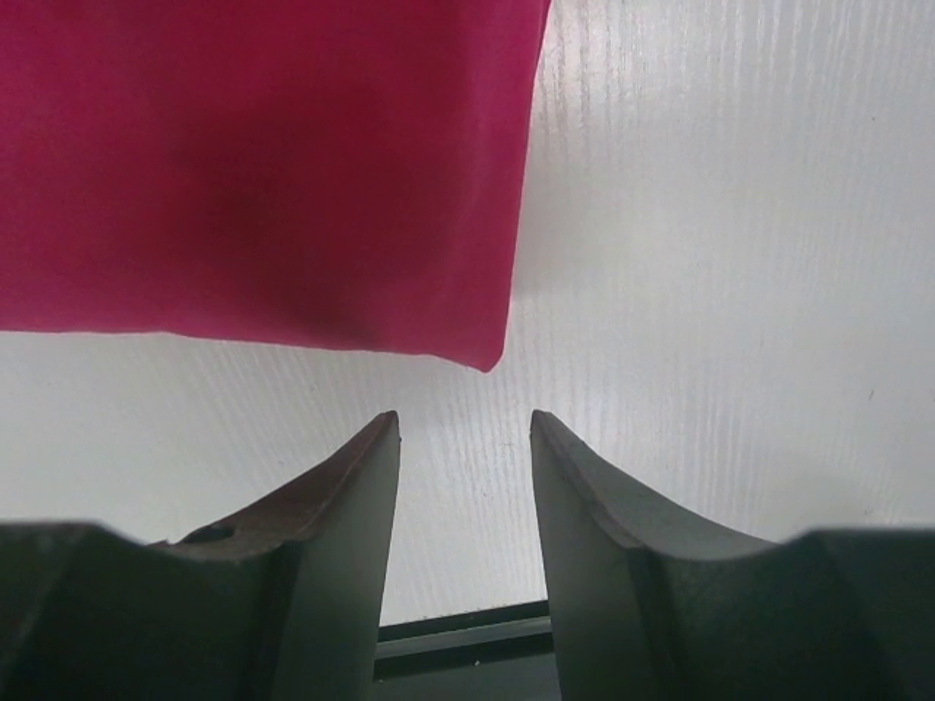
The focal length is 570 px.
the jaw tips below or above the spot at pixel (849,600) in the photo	above
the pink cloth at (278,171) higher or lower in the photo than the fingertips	higher
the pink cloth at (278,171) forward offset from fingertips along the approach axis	3 cm
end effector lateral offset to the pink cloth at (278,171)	4 cm to the left
